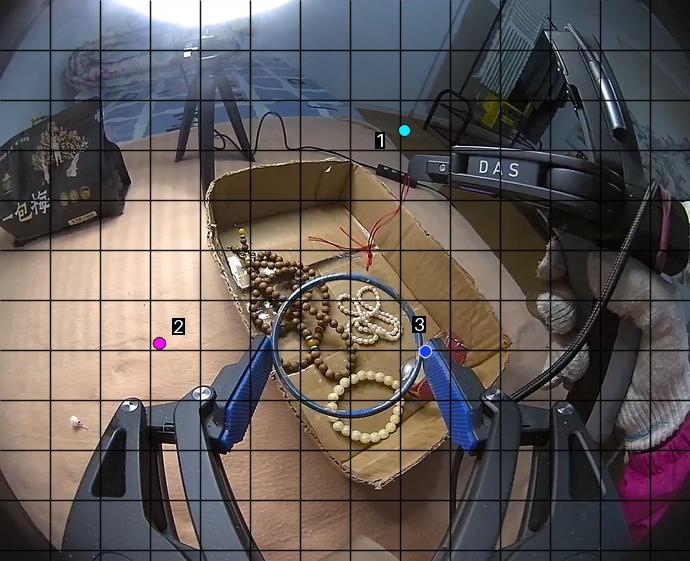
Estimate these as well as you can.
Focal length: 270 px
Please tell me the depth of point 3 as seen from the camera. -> 113 millimeters.
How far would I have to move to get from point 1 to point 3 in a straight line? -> 1763 millimeters.
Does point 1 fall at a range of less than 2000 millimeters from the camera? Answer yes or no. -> Yes.
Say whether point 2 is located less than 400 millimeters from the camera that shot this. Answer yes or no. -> Yes.
